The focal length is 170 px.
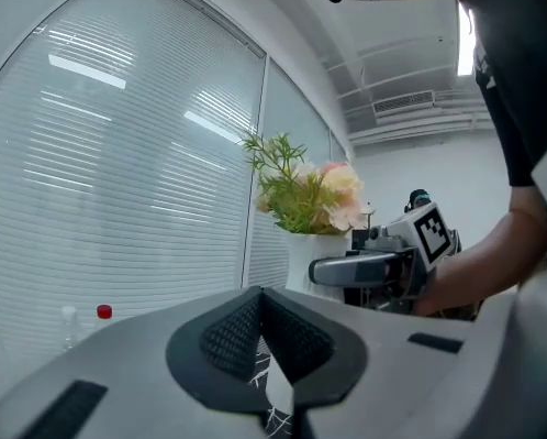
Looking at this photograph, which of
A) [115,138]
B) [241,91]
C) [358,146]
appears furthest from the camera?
[358,146]

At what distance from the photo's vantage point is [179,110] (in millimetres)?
510

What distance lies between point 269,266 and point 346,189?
81.4cm

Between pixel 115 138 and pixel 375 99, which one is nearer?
pixel 115 138

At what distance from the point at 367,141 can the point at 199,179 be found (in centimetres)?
283.8

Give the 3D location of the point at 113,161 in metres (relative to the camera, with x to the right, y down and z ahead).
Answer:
(-0.488, -0.172, 0.359)

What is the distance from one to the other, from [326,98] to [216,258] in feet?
7.33

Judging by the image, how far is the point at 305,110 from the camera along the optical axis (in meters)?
1.30

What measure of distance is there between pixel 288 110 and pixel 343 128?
1.62m

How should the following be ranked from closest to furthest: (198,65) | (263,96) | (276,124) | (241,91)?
(198,65) < (241,91) < (263,96) < (276,124)

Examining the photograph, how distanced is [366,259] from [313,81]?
2121mm

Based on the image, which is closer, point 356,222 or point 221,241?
point 356,222

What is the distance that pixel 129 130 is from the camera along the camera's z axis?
0.38m

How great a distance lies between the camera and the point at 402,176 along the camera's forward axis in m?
2.33

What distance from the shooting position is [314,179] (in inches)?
6.19

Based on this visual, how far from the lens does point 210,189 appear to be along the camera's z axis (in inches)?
25.06

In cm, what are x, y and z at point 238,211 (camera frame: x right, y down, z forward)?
(-16.0, -3.5, 75.5)

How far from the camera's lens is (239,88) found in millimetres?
732

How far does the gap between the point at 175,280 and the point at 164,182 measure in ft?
1.16

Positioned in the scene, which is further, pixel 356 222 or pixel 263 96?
pixel 263 96

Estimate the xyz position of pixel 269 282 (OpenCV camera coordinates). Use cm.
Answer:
(-1.9, 35.2, 90.6)

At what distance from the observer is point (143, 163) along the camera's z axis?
0.43 metres

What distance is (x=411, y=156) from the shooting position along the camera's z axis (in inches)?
88.67
